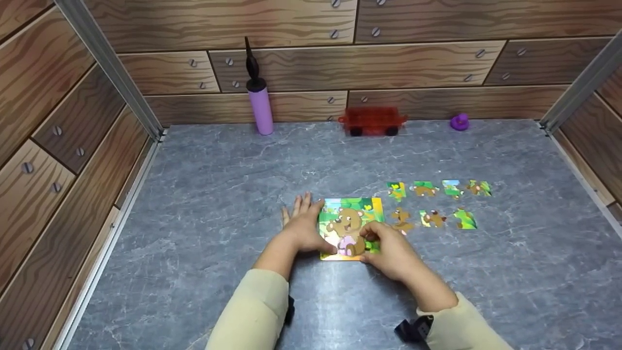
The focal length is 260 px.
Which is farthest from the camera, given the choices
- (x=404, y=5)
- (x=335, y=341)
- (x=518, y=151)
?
(x=518, y=151)

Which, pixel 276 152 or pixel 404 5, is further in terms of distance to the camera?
pixel 276 152

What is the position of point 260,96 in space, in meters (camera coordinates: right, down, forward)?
(-0.104, -0.188, 0.681)

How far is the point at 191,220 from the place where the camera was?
62.8 centimetres

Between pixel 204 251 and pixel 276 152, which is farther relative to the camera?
pixel 276 152

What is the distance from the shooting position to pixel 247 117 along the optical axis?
0.790 metres

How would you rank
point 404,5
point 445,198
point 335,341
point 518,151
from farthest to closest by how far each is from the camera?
point 518,151, point 445,198, point 404,5, point 335,341

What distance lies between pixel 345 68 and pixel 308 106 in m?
0.153

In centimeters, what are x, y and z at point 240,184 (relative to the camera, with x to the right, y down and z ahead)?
(-15.5, 3.9, 68.3)

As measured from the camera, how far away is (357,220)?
0.600 meters

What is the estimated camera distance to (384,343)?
46.3 cm

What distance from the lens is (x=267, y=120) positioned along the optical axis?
753 mm

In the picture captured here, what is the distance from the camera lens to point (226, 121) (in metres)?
0.814

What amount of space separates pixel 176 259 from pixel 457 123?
804 millimetres

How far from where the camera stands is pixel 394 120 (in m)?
0.735

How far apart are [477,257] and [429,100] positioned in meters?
0.428

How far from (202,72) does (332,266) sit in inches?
22.63

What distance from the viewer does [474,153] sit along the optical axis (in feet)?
2.325

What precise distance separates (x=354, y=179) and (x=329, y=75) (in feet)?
0.917

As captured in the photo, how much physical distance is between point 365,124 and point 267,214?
0.365 meters

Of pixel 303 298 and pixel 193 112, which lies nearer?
pixel 303 298

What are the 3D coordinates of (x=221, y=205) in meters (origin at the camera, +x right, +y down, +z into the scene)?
(-0.196, 0.088, 0.648)

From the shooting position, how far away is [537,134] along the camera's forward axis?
0.736 meters
